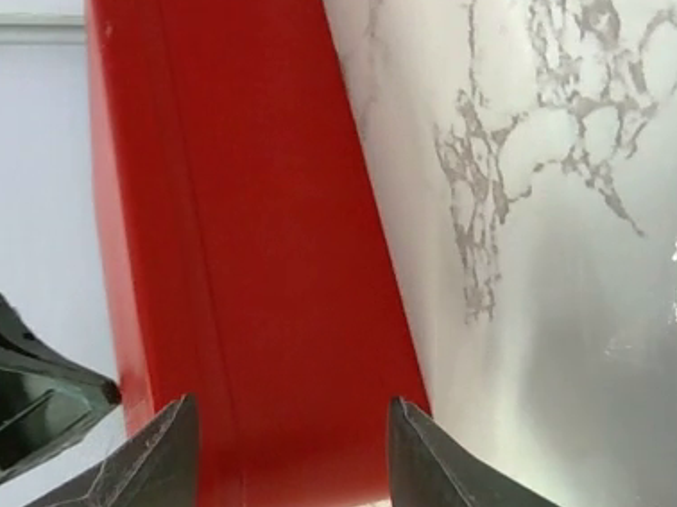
in the picture how much farther away the surface at 235,473 is than the surface at 663,300
(Unit: mm)
Answer:
Approximately 51 mm
in the picture how much farther away the surface at 342,124 is than the surface at 674,380
(Unit: mm)
Answer:
Approximately 100 mm
in the picture how much farther away the surface at 92,258 is than the surface at 351,301
(Unit: mm)
Answer:
Approximately 700 mm
What's the camera depth reading for the surface at 296,212? (Unit: mm)
Answer:
Approximately 196 mm
Tell me the distance between the surface at 663,300 and the surface at 92,258. (Unit: mm)
Answer:
Approximately 860 mm
